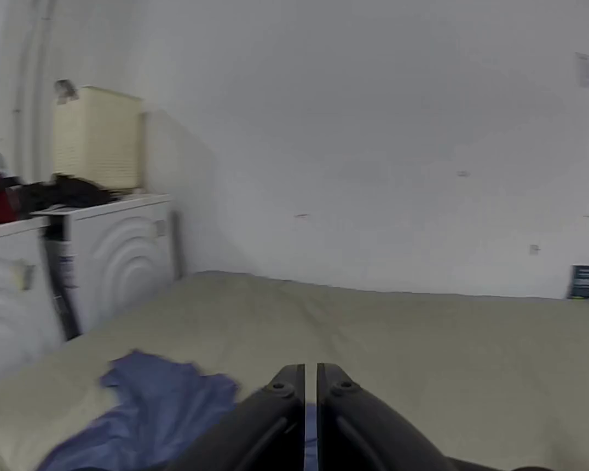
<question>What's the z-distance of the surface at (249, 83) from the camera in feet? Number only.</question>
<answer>4.4</answer>
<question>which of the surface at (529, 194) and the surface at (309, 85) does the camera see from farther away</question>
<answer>surface at (309, 85)</answer>
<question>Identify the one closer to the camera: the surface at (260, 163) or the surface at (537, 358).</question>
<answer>surface at (537, 358)</answer>
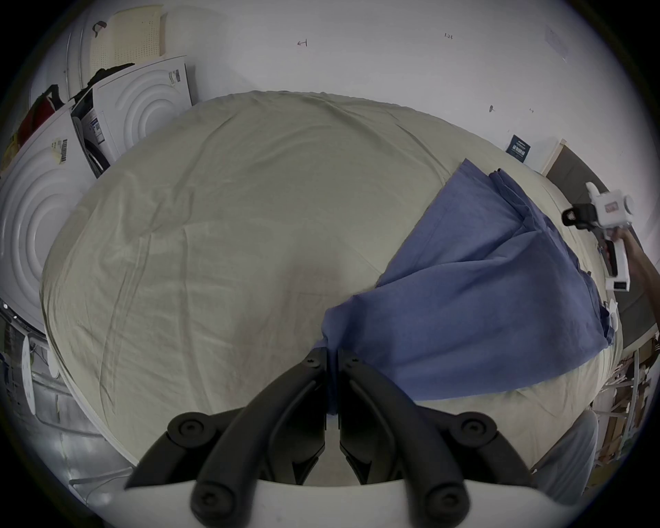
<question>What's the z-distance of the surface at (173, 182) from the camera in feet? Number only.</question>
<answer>0.7</answer>
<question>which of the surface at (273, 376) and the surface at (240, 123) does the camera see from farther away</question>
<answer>surface at (240, 123)</answer>
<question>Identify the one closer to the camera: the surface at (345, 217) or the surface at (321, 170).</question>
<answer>surface at (345, 217)</answer>
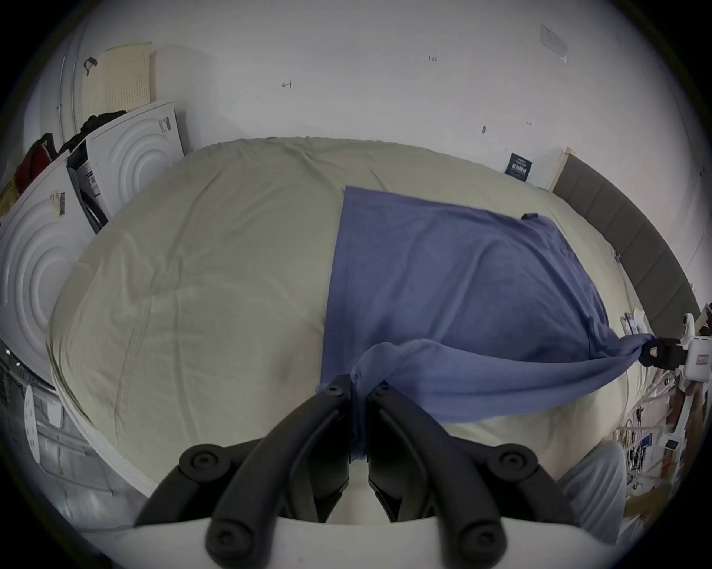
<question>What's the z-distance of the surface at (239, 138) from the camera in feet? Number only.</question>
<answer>2.7</answer>
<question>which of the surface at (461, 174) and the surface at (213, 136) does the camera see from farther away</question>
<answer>surface at (213, 136)</answer>
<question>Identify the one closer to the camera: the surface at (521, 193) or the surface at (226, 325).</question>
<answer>surface at (226, 325)</answer>
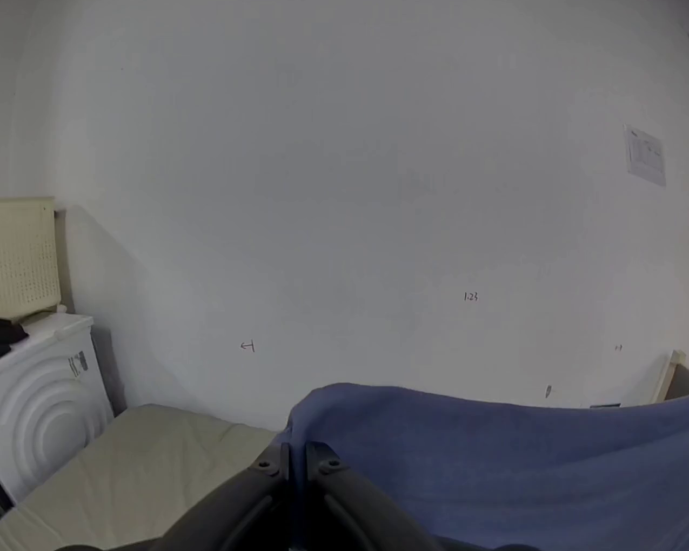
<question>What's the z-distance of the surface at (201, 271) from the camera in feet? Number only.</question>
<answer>2.9</answer>
